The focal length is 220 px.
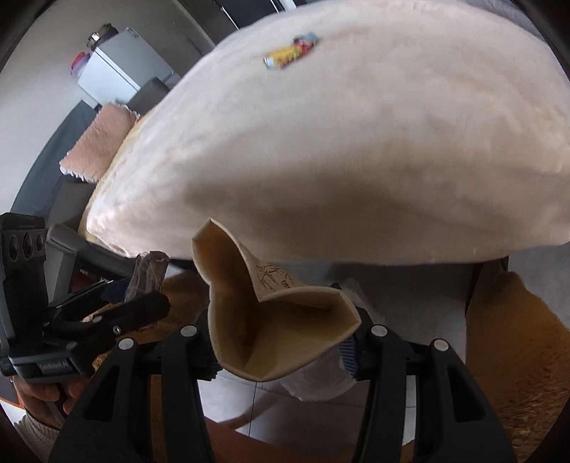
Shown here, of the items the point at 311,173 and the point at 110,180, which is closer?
the point at 311,173

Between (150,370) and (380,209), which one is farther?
(380,209)

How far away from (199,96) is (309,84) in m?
0.29

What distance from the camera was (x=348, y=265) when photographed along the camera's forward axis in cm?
59.0

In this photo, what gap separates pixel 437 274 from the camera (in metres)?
0.46

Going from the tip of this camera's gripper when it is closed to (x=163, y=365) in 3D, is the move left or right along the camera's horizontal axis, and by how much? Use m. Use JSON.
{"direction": "left", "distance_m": 0.040}

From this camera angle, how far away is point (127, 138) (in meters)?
1.20

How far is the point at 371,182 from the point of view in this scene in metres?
0.14

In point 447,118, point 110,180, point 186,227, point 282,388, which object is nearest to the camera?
point 447,118

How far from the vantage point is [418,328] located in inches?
16.99

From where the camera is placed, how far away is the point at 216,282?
0.276 ft

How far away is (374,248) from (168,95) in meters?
0.85

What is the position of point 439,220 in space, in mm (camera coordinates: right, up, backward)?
(142, 14, -161)

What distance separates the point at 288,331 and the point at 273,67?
35.4 centimetres

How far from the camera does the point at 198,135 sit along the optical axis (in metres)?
0.25

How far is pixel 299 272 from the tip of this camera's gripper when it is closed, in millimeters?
526

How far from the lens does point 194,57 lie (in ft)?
6.84

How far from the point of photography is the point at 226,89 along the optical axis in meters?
0.30

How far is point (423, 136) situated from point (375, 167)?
4.3cm

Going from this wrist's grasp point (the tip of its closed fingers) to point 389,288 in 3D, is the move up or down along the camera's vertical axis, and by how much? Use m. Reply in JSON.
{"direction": "down", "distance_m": 0.098}

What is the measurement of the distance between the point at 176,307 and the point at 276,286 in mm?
476

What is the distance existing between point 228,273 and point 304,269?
0.56 m

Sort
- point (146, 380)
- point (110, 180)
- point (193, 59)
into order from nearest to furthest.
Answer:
point (146, 380) → point (110, 180) → point (193, 59)

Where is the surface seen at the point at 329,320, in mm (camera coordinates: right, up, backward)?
(18, -32, -78)

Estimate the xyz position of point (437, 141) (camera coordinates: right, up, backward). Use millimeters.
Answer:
(102, 62, -107)

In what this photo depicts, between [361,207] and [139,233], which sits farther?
[139,233]

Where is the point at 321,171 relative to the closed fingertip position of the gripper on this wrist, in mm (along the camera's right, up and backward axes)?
(26, 82, -16)
